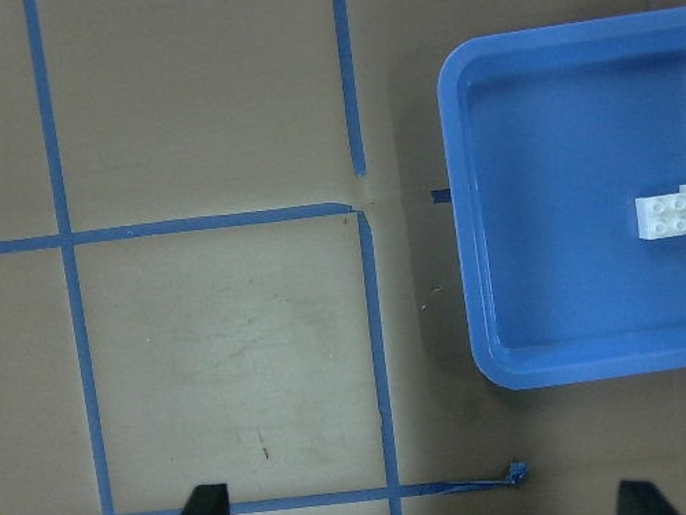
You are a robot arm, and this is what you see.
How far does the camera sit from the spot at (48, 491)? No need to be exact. 55 centimeters.
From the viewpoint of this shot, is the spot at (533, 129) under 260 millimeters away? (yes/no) no
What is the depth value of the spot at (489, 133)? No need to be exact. It's about 49 centimeters away.
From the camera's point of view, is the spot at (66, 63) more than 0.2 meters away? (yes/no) yes
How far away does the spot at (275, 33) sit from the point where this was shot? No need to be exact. Maybe 50 centimeters.
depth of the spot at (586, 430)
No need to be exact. Approximately 51 centimeters.
